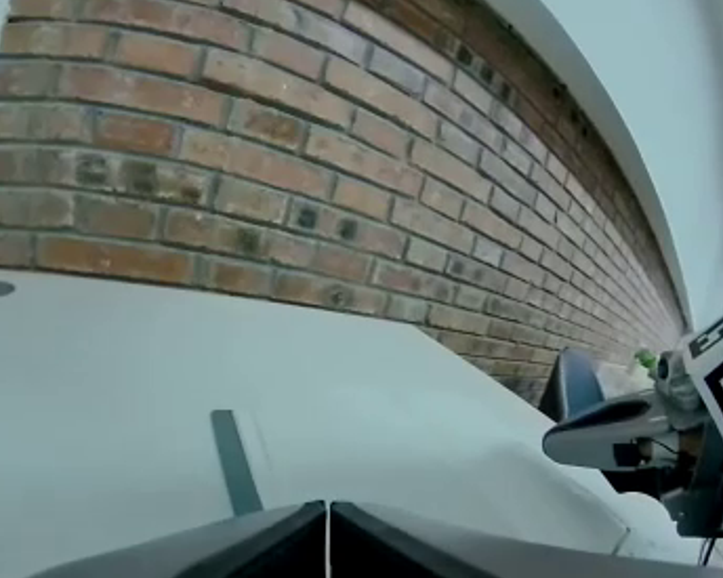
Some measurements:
How far does the camera sit from the point at column 415, row 291, in centimetres? Number only.
Answer:
68.3
Is the point at column 57, row 179 further away from the camera than the point at column 396, row 431? Write 1 for yes and 0 for no.
Answer:
1
How far would I have to move to get from the point at column 57, row 179 to the point at column 188, row 238 in a straight line, in centimetres? Number only.
Answer:
20.5
Does the point at column 177, row 429 appear deeper in the image than the point at column 95, row 543? Write 1 for yes and 0 for no.
Answer:
1
Estimate the camera's range to the point at column 188, row 238. In centimetres, please. Number only.
Answer:
43.6
Depth to the point at column 532, row 108, please. In centimetres, please. Number only.
Answer:
72.1
how far is it the point at column 95, row 543 to the point at column 532, row 108
In centimetres, please. Number only.
Answer:
100.2
How much distance lies between the point at column 396, row 431 and the point at column 177, row 429, point to point, in centimetres? Number only.
Answer:
17.4
